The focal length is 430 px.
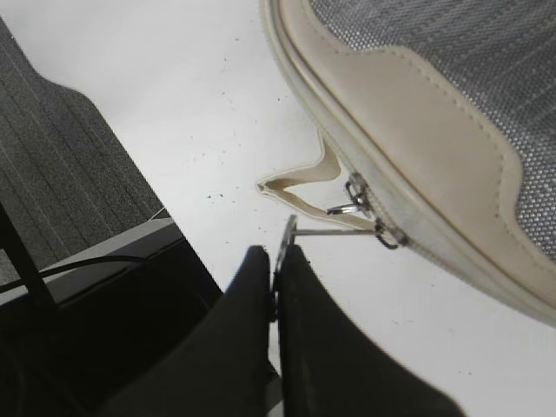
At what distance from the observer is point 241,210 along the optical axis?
27.7 centimetres

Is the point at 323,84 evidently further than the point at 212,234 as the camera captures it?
No

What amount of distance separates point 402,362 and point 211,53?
0.229 metres

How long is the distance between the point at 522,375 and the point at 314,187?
15.0cm

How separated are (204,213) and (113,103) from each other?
10.9 cm

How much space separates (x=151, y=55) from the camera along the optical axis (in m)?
0.305

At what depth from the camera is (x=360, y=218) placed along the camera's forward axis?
25.1cm

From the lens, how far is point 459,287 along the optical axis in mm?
235

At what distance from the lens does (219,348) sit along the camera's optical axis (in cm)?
7.2

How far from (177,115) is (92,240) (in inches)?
42.42

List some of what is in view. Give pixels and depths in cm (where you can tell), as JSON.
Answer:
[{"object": "loose strap", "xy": [300, 178], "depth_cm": 26.3}, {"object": "zipper", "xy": [359, 195]}]

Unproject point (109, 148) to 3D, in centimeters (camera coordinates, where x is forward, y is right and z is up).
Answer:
(124.2, -49.3, 12.9)

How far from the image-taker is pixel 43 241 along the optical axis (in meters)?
1.299

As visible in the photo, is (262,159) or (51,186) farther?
(51,186)

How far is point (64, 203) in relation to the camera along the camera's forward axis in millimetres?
1279

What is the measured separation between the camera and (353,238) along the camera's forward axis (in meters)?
0.252

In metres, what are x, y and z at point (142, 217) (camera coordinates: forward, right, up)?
(1.202, -0.386, -0.070)

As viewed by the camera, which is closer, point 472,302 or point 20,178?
point 472,302
